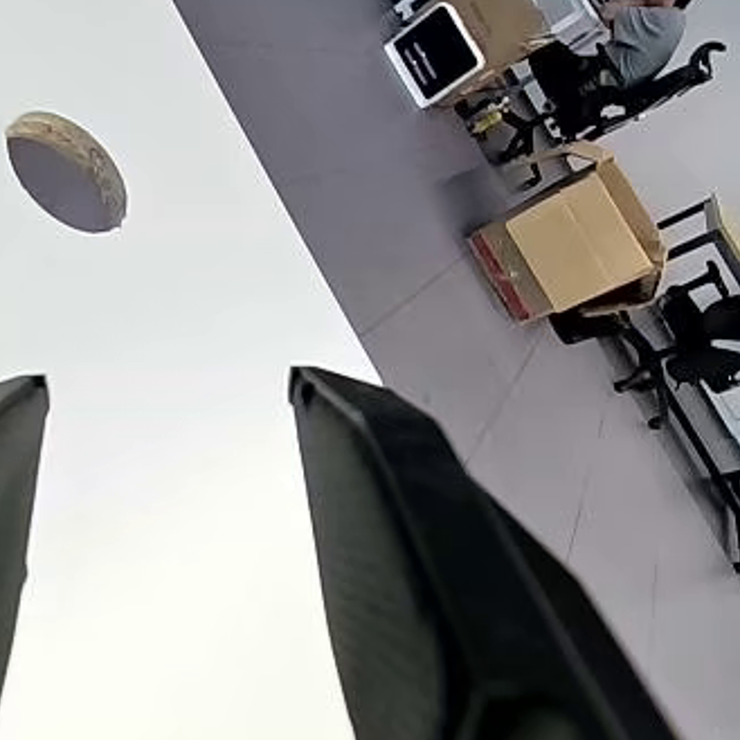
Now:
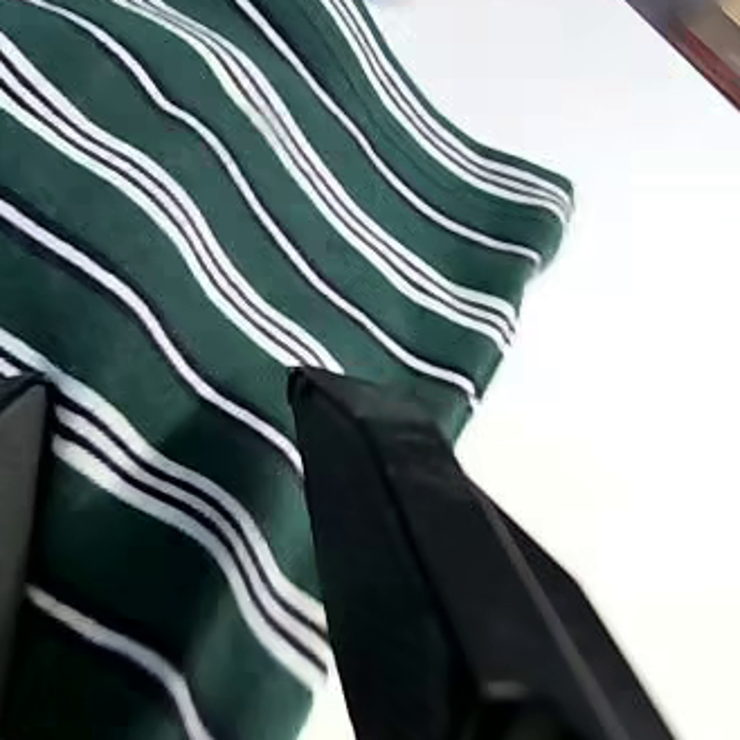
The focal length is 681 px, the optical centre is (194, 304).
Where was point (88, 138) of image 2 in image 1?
moved
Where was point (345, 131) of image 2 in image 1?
moved
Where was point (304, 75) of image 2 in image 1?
moved
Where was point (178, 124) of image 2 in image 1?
moved
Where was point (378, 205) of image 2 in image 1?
moved
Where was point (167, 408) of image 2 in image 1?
moved
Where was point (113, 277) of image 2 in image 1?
moved
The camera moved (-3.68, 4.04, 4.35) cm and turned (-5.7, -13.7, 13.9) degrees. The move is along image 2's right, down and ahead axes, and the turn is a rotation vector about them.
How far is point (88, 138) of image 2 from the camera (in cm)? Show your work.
In image 1: it moved, so can't triangulate
Estimated depth ≈ 12.3 cm
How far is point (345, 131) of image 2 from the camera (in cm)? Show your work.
In image 1: it moved, so can't triangulate
Estimated depth ≈ 16.8 cm
